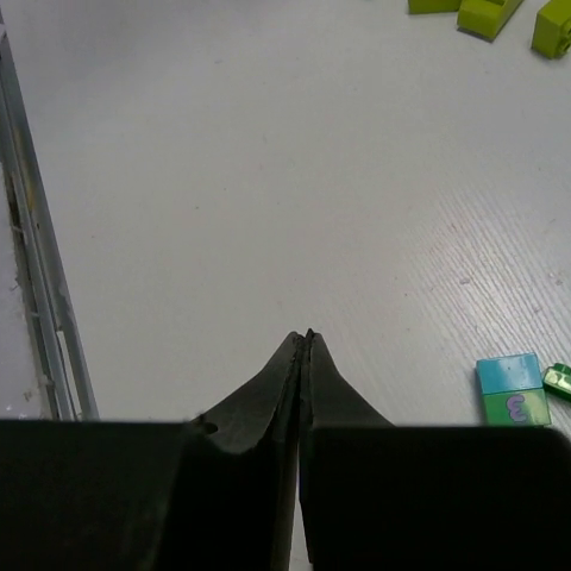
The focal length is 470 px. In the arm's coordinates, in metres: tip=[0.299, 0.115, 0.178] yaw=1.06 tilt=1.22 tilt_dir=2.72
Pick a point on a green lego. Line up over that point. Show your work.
Green lego: at (560, 26)
Going straight down, the gripper lands at: (377, 395)
Offset right in the picture: about 0.134 m
Offset up in the picture: about 0.230 m
Picture right, in the arm's axes = (cos(yaw), sin(yaw)) = (cos(1.06), sin(1.06)) = (0.489, 0.872)
Picture up, in the arm's axes = (-sin(yaw), cos(yaw)) = (-0.872, 0.489)
Move = offset right * picture right + offset up * picture up = 0.134 * (0.489, 0.872) + 0.230 * (-0.872, 0.489) = (-0.135, 0.229) m
Goal = tip + move = (0.299, 0.115) + (-0.135, 0.229) = (0.164, 0.344) m
Length of the move = sqrt((-0.135)^2 + 0.229^2) = 0.266 m
Already lined up (within 0.02 m)? 0.266 >= 0.02, so no
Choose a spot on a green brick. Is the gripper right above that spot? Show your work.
Green brick: at (519, 407)
Going straight down, the gripper lands at: (377, 395)
Offset right in the picture: about 0.080 m
Offset up in the picture: about -0.011 m
Picture right, in the arm's axes = (cos(yaw), sin(yaw)) = (cos(1.06), sin(1.06)) = (0.489, 0.872)
Picture up, in the arm's axes = (-sin(yaw), cos(yaw)) = (-0.872, 0.489)
Move = offset right * picture right + offset up * picture up = 0.080 * (0.489, 0.872) + (-0.011) * (-0.872, 0.489) = (0.049, 0.064) m
Goal = tip + move = (0.299, 0.115) + (0.049, 0.064) = (0.348, 0.179) m
Length of the move = sqrt(0.049^2 + 0.064^2) = 0.081 m
Lined up (within 0.02 m)? 0.081 >= 0.02, so no
